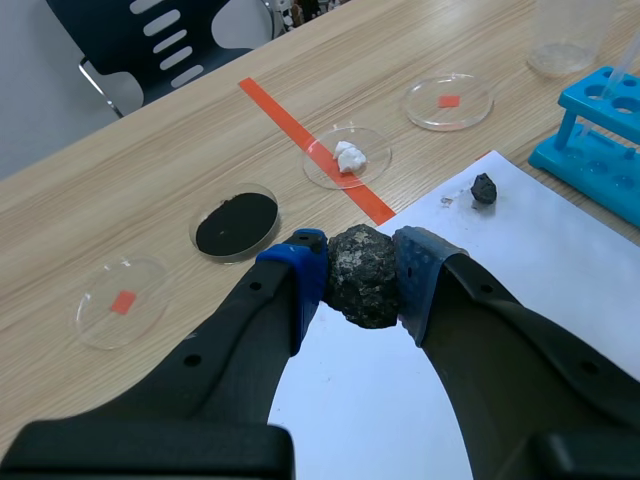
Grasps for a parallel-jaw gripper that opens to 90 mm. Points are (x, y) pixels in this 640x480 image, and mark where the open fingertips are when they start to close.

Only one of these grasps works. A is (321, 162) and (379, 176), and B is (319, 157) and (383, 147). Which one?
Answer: A

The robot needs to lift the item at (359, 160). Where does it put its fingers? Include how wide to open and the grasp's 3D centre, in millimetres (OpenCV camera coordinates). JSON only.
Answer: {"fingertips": [[331, 177], [370, 151]], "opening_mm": 50, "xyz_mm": [28, -83, 394]}

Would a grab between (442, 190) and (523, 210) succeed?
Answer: Yes

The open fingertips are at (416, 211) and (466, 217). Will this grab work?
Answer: No

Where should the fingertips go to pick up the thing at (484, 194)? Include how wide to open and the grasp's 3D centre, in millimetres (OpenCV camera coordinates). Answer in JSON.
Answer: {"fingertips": [[457, 192], [509, 199]], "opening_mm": 42, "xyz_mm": [137, -45, 338]}

